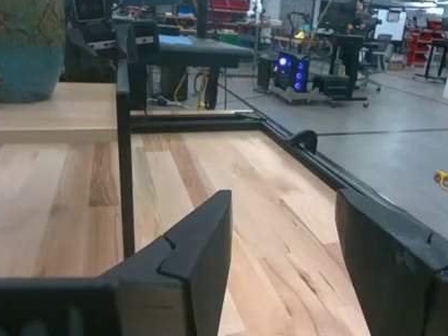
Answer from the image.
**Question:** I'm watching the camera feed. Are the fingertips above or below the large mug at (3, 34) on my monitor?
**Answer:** below

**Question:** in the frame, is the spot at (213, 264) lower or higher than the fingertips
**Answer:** lower

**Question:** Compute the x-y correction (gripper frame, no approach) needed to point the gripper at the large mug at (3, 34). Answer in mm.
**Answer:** 220 mm to the left; 35 mm up

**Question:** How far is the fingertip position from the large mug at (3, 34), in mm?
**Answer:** 308 mm

